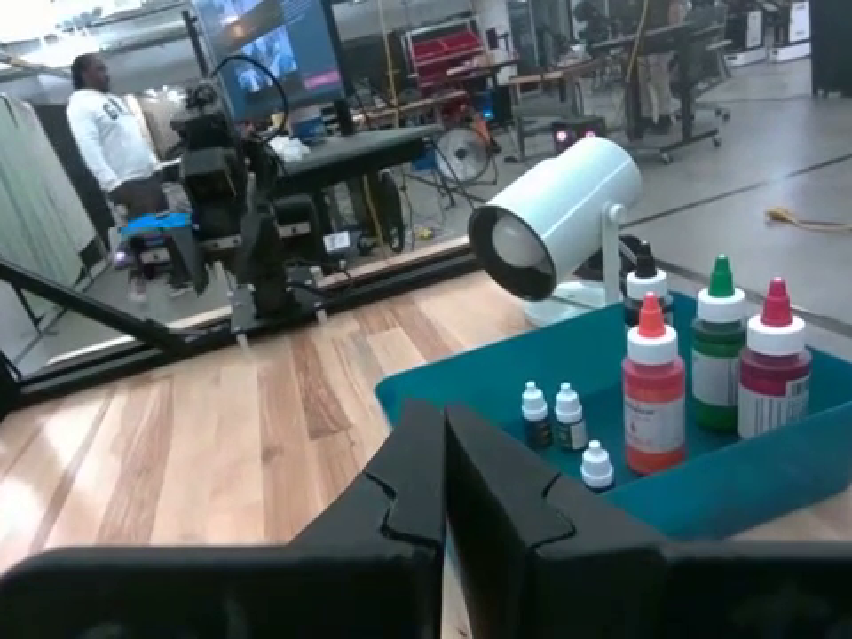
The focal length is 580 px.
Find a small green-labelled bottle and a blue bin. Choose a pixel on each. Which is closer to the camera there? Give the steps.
Small green-labelled bottle: at (721, 318), depth ≈ 36.5 cm
Blue bin: at (744, 480), depth ≈ 30.3 cm
Comparison: 30.3 < 36.5
Closer to the camera: blue bin
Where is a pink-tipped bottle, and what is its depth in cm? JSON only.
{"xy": [776, 357], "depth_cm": 32.0}
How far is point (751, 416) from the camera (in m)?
0.340
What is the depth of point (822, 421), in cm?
29.6
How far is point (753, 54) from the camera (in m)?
4.072
